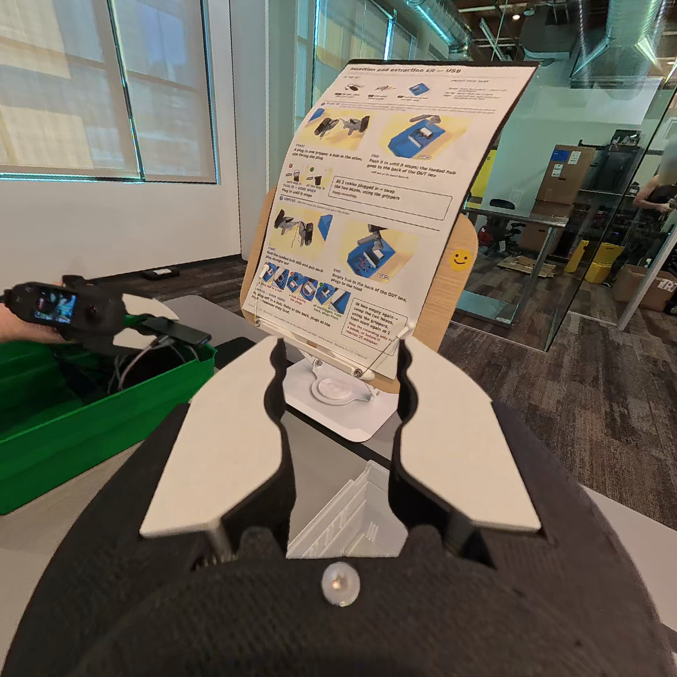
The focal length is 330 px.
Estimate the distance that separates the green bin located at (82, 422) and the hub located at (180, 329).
The distance is about 17 cm.
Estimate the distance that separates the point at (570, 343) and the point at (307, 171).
The distance is about 300 cm.
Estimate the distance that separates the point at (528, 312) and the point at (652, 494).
The distance is about 220 cm.
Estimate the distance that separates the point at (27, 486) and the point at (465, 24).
The distance is about 642 cm.
